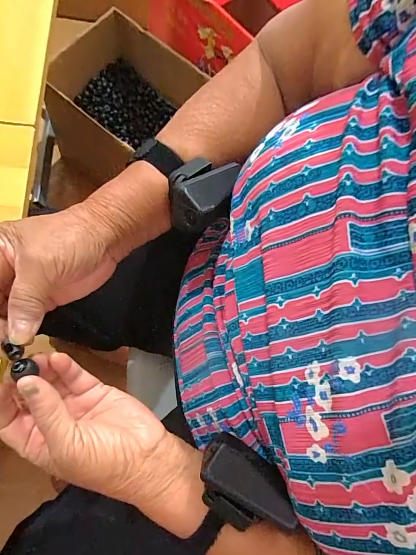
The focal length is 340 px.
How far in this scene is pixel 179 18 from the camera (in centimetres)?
80.5

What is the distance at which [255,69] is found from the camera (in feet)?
0.98

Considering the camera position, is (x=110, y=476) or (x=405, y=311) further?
(x=110, y=476)

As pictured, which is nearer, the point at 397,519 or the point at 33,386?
the point at 397,519

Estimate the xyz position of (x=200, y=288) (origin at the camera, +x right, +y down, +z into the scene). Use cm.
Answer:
(-1.0, 1.5, 31.1)

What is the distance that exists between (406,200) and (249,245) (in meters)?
0.09

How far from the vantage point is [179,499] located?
213 mm

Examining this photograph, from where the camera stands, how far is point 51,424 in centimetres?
19.9

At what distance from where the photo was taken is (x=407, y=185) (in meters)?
0.17

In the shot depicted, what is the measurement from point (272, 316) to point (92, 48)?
88.6 cm

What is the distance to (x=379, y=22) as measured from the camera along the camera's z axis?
8.35 inches

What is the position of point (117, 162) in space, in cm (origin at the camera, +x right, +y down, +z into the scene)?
(-23.6, -27.3, 89.5)

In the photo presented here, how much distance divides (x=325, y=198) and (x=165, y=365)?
0.32 metres

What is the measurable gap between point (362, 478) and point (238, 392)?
0.11 meters

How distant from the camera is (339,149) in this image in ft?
0.65

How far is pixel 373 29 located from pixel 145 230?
17.9 cm

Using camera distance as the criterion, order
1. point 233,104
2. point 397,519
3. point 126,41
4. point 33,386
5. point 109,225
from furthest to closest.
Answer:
1. point 126,41
2. point 233,104
3. point 109,225
4. point 33,386
5. point 397,519

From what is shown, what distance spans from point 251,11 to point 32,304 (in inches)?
44.60

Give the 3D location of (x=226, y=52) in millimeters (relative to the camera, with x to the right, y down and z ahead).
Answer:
(26, -442, 793)

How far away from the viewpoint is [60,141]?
0.80 meters

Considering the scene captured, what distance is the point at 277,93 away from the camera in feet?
1.00

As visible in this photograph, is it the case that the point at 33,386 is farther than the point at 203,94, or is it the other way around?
the point at 203,94

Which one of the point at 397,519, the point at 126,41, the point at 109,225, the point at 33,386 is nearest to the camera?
the point at 397,519
